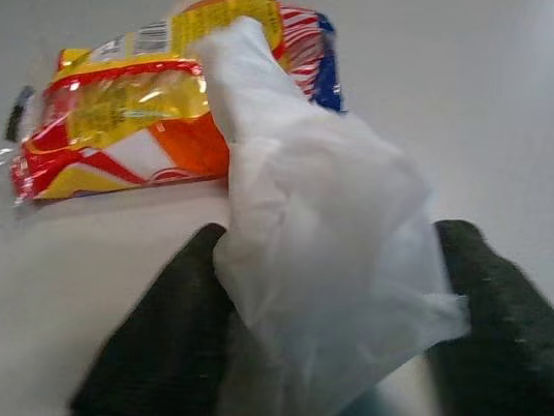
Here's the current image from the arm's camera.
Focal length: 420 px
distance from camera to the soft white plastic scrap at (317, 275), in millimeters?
Around 66 mm
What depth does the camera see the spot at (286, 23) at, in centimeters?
Around 16 cm
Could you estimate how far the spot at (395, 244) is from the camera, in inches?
Around 3 in
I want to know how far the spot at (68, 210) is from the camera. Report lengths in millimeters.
Around 147 mm
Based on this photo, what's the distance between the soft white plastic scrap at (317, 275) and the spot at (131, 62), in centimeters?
Around 12 cm
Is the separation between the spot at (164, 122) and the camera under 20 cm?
Yes
